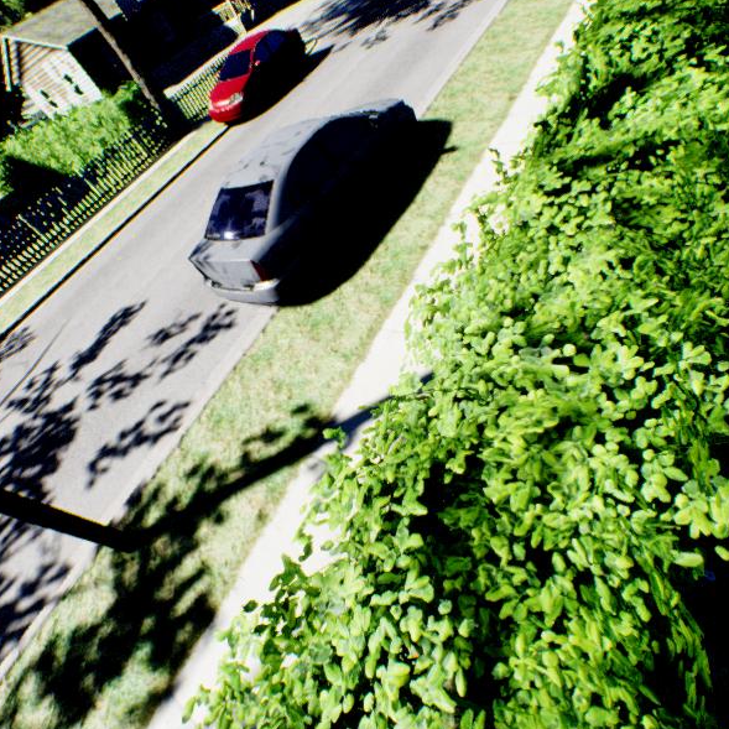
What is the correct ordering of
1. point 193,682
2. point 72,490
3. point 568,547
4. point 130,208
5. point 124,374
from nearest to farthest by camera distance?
point 568,547, point 193,682, point 72,490, point 124,374, point 130,208

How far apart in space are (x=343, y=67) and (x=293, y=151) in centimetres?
1048

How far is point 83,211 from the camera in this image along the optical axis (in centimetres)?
1407

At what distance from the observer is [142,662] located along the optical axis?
3554 mm

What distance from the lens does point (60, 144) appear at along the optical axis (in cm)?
1880

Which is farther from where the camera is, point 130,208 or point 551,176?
point 130,208

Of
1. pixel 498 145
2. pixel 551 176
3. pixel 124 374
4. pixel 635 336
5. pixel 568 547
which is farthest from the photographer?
pixel 124 374

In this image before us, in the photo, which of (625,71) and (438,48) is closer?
(625,71)

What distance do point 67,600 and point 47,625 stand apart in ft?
0.87

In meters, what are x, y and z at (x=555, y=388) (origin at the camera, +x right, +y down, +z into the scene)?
(0.77, 0.09, 1.62)

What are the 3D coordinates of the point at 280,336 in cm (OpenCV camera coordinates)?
(-120, -41, 562)

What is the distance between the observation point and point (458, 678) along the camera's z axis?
1217 mm

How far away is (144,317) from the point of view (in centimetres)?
784

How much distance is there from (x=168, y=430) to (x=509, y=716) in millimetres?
5349

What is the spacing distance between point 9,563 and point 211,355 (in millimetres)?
3676

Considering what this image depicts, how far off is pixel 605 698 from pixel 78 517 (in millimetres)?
4466

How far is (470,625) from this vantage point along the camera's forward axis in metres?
1.21

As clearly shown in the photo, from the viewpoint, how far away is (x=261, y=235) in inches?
208

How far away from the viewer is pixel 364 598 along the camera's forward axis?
1408 millimetres

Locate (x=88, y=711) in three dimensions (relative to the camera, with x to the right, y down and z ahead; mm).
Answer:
(-2425, 3037, 3484)

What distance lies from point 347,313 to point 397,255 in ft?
3.88

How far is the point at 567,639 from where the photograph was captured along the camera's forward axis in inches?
48.7

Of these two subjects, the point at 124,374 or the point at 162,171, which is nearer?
the point at 124,374
